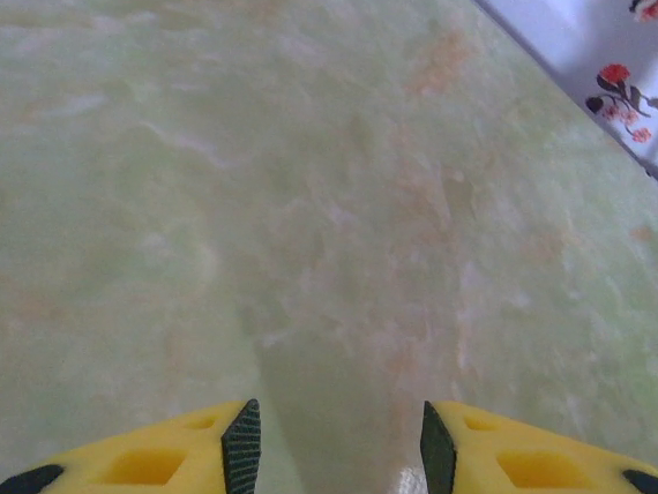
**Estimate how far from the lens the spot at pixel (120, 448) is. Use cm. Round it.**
about 7 cm

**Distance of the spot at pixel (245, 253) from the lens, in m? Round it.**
about 0.20 m

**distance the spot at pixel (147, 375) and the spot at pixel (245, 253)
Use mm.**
about 66 mm

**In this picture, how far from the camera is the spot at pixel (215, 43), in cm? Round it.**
about 25 cm

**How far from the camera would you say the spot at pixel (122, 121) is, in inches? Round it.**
about 8 in

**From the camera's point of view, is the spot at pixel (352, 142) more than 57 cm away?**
no

